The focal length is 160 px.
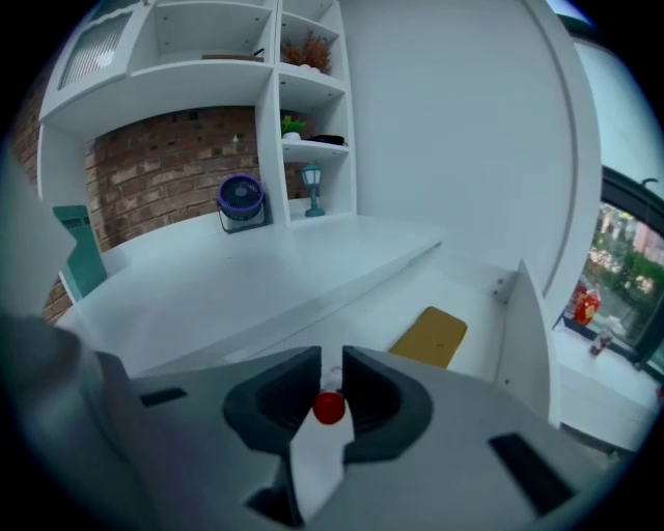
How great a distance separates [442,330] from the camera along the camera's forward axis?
0.213 m

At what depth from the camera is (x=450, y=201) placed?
15.40 inches

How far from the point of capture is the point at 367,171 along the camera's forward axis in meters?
0.524

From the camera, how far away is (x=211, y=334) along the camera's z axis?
100 mm

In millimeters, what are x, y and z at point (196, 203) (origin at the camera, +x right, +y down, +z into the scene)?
(-546, -257, 481)

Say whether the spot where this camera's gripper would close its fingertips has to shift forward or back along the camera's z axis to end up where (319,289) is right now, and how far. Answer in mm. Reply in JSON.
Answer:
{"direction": "forward", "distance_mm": 45}

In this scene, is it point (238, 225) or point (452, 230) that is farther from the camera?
point (238, 225)

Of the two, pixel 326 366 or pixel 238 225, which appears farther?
pixel 238 225

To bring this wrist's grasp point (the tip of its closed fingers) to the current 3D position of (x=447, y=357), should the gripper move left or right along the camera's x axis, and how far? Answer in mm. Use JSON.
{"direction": "right", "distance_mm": 167}

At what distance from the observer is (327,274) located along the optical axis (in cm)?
18.0

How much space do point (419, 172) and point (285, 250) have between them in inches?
18.79

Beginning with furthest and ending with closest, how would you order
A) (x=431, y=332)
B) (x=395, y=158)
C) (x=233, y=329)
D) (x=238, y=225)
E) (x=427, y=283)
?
(x=238, y=225), (x=395, y=158), (x=427, y=283), (x=431, y=332), (x=233, y=329)

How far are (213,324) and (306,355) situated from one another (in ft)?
0.287

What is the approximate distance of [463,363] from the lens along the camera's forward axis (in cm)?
16.5

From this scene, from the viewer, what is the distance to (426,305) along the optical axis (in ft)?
0.927

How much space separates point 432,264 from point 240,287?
45.6cm

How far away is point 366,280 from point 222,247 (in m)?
0.339

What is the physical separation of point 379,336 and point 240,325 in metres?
0.202

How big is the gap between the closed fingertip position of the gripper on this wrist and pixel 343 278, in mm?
76

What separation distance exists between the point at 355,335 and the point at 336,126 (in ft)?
2.305

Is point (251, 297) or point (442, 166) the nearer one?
point (251, 297)

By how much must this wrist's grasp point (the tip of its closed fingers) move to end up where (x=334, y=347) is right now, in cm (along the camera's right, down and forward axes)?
(0.9, 6.8, 11.4)

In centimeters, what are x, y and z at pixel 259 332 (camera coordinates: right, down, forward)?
(-5.8, 5.1, 11.2)

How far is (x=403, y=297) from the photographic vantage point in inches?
12.45

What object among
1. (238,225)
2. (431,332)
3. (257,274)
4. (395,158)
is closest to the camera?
(257,274)

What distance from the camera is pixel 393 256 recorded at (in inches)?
8.45

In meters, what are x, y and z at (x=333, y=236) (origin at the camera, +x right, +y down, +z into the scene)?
(0.001, -0.065, 0.325)
